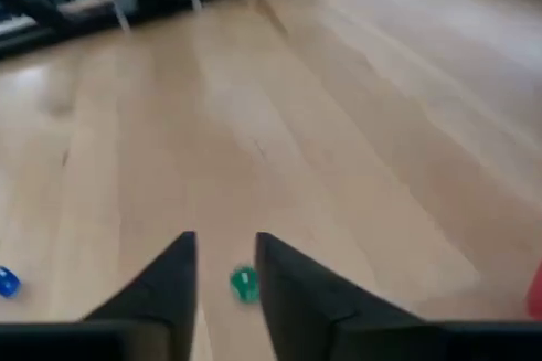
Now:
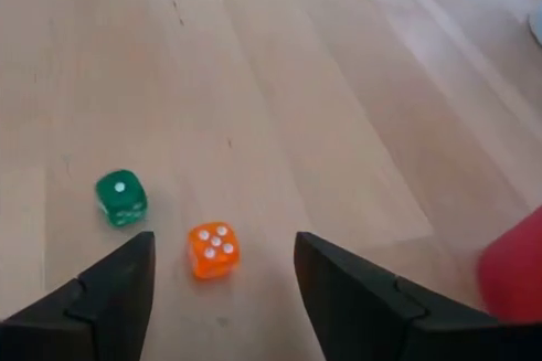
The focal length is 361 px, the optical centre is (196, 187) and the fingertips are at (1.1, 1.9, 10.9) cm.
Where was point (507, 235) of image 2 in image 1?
[541, 267]
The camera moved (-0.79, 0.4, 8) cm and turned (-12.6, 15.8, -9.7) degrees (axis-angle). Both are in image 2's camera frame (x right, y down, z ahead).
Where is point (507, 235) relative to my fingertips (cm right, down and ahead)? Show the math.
In image 1: (541, 267)
Lens distortion: small
With the camera's turn undone = (541, 267) rotated by (12.6, -15.8, 9.7) degrees = (372, 217)
Disparity in x = 372 - 507 = -135 px
Pixels from centre = 372 - 196 = 176 px
Depth = (focal length * move right - pixels from centre * move ahead) / disparity = (361 * (-0.79) - 176 * 8) / (-135) = (-285.19 - 1408) / (-135) = -1693.19 / (-135) = 12.5 cm
Right of the camera = (x - centre x) * depth / focal length = (507 - 196) * 12.5 / 361 = 10.8 cm
Down from the camera = (y - centre y) * depth / focal length = (235 - 187) * 12.5 / 361 = 1.7 cm
Offset = (right, down, depth) - fingertips = (10.8, 1.7, 12.5) - (1.1, 1.9, 10.9) = (9.7, -0.2, 1.6) cm
Between the fingers? no
